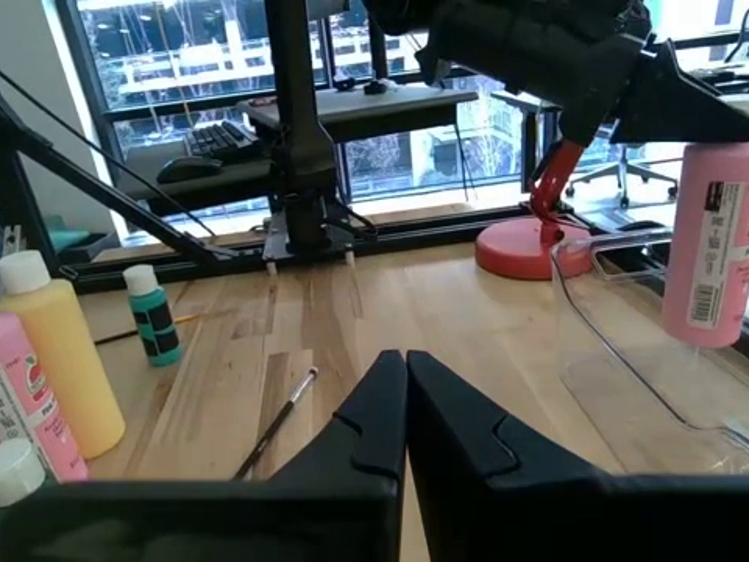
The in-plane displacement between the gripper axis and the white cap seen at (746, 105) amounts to 21.4 centimetres right and 4.9 centimetres up.
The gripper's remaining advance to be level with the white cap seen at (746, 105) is 21.5 centimetres.
